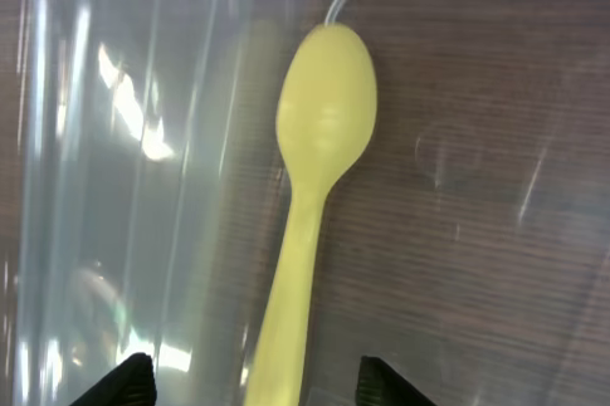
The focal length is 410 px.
Operator: Where along the depth axis is the yellow spoon, counting from the camera?
A. 14.1 centimeters
B. 29.0 centimeters
C. 6.8 centimeters
Robot: A. 14.1 centimeters
Operator: How far to the left or right of where the gripper is pointing is the yellow spoon?
A. right: 2.5 centimeters
B. left: 2.5 centimeters
Robot: A. right: 2.5 centimeters
Operator: how far is the yellow spoon off the gripper line vertically in the hand cam
A. down: 5.1 centimeters
B. up: 5.1 centimeters
Robot: B. up: 5.1 centimeters
